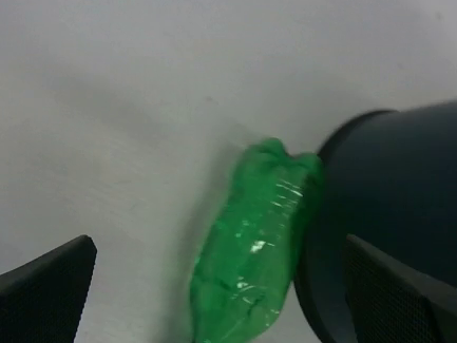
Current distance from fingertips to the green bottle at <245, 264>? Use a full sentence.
The gap from the gripper tips to the green bottle at <245, 264> is around 10.0 centimeters.
